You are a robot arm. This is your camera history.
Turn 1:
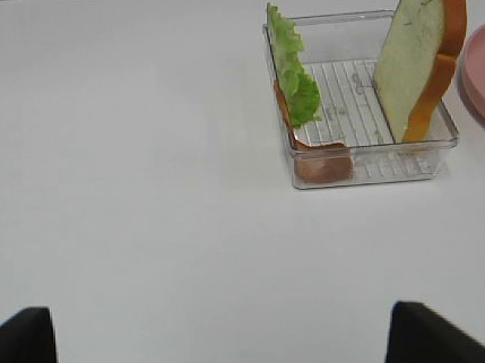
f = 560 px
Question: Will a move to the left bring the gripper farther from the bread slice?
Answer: Yes.

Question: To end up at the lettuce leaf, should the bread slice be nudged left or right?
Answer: Left.

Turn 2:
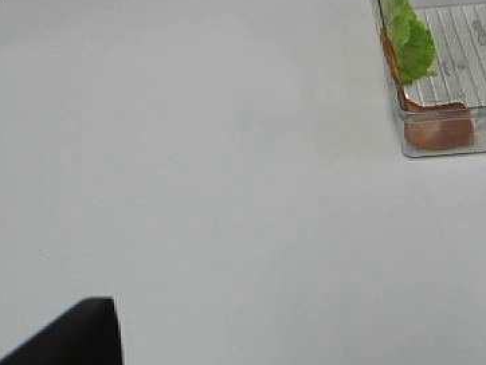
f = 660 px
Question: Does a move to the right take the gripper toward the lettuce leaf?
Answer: Yes.

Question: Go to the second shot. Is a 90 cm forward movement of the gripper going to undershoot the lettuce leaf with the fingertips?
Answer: No.

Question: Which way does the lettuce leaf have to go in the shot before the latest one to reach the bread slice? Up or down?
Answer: Up.

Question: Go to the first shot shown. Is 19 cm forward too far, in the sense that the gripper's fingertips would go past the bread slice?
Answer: No.

